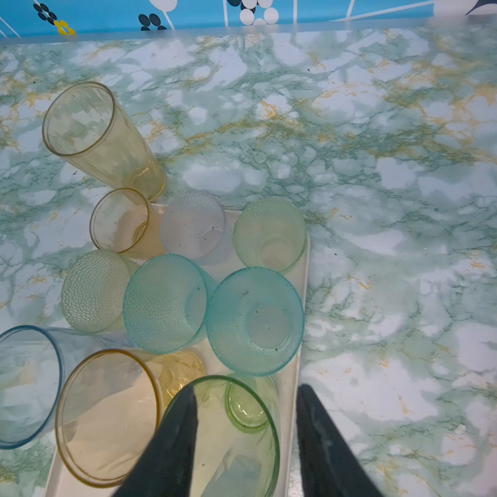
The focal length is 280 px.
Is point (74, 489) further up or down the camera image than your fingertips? Down
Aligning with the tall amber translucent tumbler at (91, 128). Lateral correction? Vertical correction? Left by 176 mm, up by 51 mm
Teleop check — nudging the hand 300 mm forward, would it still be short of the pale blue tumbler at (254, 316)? No
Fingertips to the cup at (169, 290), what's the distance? 162 mm
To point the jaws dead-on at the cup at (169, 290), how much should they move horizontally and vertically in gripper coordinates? Left by 63 mm, down by 59 mm
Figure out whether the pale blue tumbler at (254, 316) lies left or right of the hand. Right
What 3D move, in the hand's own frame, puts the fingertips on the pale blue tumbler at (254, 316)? Right by 10 mm, down by 64 mm, forward by 112 mm
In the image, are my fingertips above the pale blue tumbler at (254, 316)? No
